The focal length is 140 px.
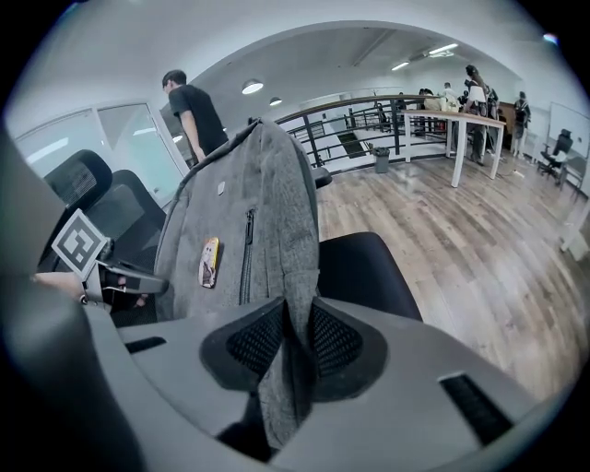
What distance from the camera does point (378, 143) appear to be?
2016 millimetres

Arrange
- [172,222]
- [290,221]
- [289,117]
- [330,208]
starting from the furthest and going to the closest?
[289,117] → [330,208] → [172,222] → [290,221]

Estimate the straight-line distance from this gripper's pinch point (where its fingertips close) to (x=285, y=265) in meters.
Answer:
0.025

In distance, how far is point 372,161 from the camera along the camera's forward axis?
1831 millimetres

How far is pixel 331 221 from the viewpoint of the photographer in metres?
1.202

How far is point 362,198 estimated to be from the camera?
4.315 ft

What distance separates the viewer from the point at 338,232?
107.4cm

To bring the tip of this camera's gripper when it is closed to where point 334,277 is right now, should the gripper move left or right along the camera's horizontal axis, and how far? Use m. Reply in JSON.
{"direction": "right", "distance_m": 0.085}

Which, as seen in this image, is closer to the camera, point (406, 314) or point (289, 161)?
point (289, 161)

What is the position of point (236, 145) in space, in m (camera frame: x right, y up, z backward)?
(-0.109, 0.153, -0.211)

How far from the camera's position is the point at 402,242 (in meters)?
0.807

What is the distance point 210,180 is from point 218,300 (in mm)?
193

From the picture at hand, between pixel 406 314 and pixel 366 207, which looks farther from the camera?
pixel 366 207

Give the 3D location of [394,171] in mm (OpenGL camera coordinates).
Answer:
(1268, 789, -1541)

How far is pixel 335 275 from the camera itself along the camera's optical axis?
29.0 cm

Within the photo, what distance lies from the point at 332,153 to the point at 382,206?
1.521 meters

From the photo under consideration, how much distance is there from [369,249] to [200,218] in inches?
13.65

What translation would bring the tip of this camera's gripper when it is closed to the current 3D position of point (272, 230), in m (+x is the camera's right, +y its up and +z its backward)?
(-0.016, 0.054, -0.017)

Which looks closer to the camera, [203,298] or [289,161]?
[289,161]

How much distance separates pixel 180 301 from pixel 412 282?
0.933 metres

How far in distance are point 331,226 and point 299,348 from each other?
1107 millimetres

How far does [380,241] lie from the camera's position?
12.42 inches

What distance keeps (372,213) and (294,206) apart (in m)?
1.195

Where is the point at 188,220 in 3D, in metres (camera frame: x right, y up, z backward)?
(-0.186, 0.018, -0.199)

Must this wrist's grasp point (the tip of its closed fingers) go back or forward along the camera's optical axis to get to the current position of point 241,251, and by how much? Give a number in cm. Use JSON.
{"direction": "forward", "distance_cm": 4.0}

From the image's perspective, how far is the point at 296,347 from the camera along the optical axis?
3.78 inches

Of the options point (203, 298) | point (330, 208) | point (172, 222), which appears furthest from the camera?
point (330, 208)
